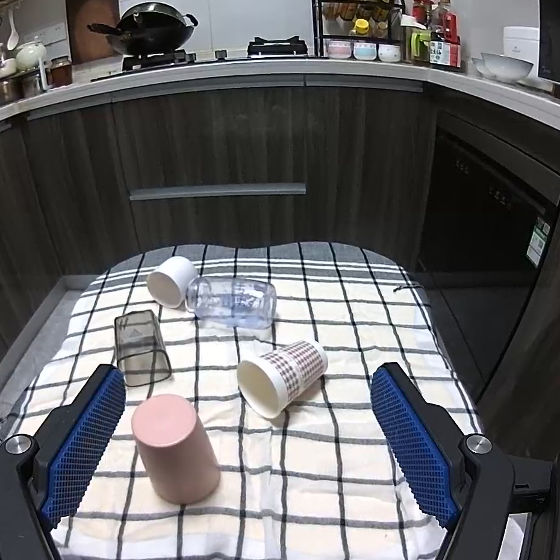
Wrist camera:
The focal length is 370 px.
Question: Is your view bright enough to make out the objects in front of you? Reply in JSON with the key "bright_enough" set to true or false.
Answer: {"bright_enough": true}

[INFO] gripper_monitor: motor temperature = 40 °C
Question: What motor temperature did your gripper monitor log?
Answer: 40 °C

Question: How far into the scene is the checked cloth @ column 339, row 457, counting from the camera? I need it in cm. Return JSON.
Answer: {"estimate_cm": 35.5}

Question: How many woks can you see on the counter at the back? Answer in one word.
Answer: One

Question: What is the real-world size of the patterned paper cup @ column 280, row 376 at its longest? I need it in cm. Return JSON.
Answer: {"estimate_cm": 10.3}

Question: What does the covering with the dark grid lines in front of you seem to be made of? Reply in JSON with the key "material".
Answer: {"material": "fabric"}

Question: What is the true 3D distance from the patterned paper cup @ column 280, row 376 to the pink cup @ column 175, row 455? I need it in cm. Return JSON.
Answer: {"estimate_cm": 14.9}

